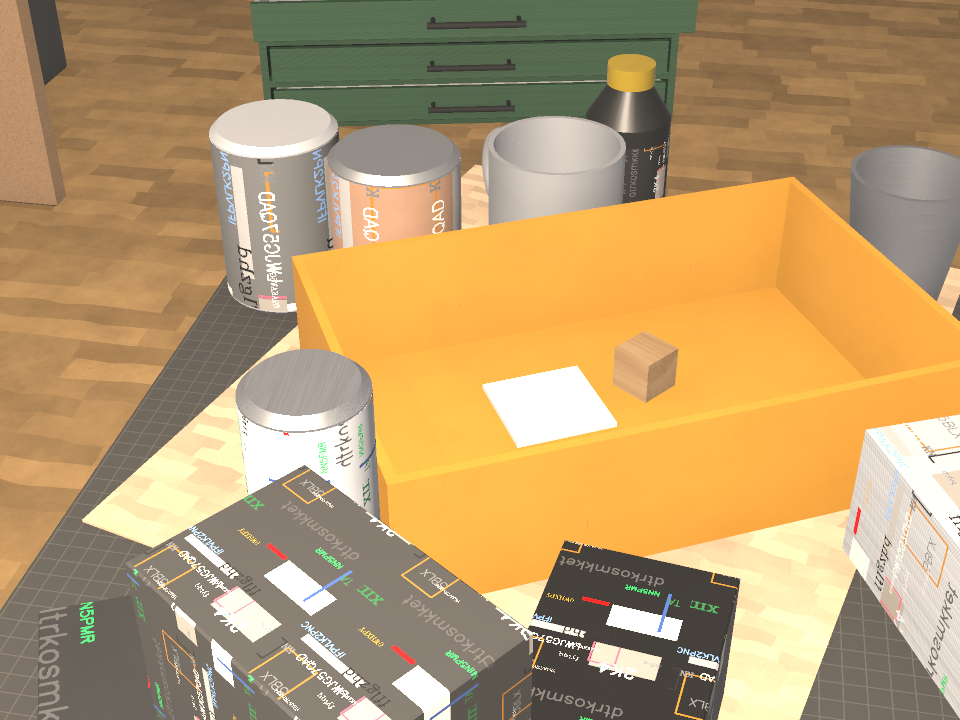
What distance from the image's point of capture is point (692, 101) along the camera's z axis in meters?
2.626

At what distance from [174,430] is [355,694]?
401 millimetres

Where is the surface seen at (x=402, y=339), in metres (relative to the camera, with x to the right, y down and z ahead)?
(-0.044, -0.012, 0.764)

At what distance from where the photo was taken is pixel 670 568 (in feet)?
1.744

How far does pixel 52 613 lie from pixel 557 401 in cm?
29.0

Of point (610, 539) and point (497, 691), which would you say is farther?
point (610, 539)

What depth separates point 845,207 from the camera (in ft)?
7.426

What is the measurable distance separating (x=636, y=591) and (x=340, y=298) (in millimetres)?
283

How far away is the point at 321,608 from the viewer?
0.368m

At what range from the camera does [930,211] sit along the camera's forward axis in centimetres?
75.1

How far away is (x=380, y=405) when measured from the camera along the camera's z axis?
72.9cm

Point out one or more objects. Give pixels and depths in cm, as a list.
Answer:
- cup (907, 221): 75.8 cm
- tile (548, 406): 72.3 cm

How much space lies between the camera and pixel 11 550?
1570 millimetres

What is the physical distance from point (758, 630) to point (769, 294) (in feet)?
0.928

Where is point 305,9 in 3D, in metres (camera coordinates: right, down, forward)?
(-0.281, -0.565, 2.173)

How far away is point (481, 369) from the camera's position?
757 mm

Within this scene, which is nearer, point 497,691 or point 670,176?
point 497,691

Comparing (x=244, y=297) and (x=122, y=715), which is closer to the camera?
(x=122, y=715)
